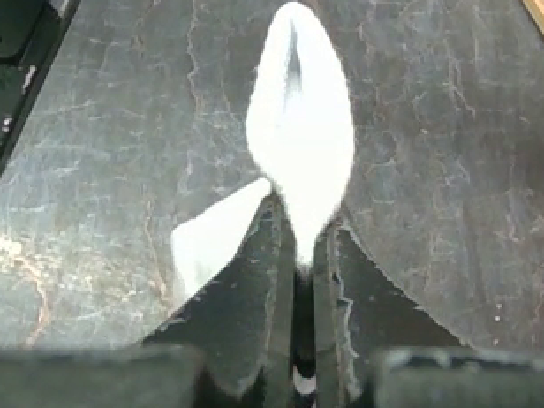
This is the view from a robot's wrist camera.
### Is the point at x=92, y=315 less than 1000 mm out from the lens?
yes

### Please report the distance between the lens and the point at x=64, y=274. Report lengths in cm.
roughly 41.5 cm

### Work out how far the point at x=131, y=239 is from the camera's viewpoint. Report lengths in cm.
roughly 42.7 cm

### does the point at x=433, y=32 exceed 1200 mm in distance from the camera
no

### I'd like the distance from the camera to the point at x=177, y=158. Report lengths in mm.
roughly 447 mm

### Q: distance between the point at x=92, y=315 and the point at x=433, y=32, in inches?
roughly 11.2 in

